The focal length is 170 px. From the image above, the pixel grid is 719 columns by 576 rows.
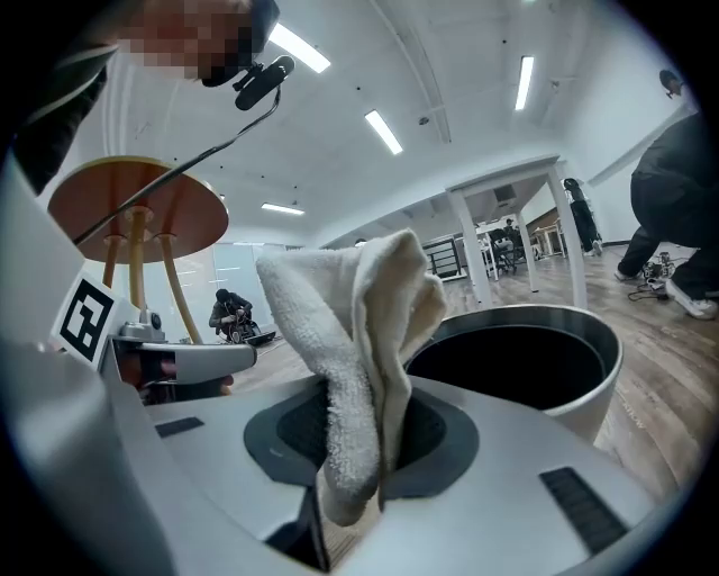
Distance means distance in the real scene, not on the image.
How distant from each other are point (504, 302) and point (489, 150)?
13.766 feet

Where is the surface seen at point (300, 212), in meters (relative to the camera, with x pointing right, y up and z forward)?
(-1.677, 2.093, 4.258)

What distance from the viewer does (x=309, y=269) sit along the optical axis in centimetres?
9.7

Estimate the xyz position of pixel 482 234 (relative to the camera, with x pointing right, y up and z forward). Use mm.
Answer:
(1783, 798, 2135)

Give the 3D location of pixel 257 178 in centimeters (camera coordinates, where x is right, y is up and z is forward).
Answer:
(-254.9, 270.3, 334.0)

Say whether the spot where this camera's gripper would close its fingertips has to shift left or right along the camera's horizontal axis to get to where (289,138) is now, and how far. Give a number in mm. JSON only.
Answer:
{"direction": "left", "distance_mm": 1447}

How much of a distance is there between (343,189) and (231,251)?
11.916ft

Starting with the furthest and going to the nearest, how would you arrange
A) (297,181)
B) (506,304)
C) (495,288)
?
(297,181), (495,288), (506,304)

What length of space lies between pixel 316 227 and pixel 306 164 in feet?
7.72

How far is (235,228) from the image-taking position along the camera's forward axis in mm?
3720

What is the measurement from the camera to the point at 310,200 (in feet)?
16.26

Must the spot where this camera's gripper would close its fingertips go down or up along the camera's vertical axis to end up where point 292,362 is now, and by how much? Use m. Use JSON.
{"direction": "down", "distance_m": 0.441}

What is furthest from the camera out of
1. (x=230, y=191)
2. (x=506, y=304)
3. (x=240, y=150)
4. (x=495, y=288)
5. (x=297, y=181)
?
(x=297, y=181)

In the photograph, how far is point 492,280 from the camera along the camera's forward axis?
221.5 cm

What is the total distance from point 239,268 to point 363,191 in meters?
4.00

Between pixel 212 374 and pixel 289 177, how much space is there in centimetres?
499.0

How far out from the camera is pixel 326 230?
5465 millimetres

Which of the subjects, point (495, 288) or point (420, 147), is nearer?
point (495, 288)

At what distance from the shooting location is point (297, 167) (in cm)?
347.3

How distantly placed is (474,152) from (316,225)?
516.8 centimetres

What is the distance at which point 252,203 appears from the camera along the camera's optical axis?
3942 mm

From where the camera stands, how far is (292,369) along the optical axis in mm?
906

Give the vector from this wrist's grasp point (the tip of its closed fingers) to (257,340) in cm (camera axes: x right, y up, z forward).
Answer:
(-109.7, -49.7, 148.8)

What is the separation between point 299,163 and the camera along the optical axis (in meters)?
3.38

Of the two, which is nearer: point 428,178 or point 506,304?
point 506,304

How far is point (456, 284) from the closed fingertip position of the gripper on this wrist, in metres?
3.37
